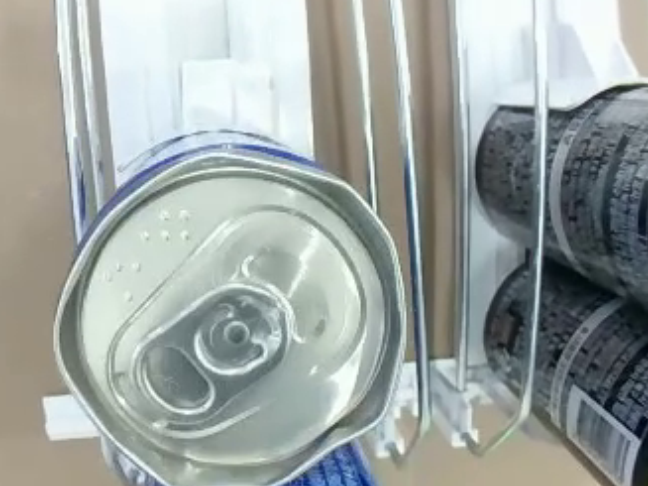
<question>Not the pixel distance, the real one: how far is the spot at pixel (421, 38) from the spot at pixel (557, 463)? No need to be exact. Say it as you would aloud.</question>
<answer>eighteen centimetres</answer>
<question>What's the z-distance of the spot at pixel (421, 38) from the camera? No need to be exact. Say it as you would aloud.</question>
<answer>twenty-four centimetres</answer>
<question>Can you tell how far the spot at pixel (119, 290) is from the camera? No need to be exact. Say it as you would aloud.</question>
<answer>ten centimetres</answer>
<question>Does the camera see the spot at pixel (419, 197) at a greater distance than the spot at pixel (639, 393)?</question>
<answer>yep</answer>
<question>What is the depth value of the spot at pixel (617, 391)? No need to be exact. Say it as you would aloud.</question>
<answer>seventeen centimetres</answer>
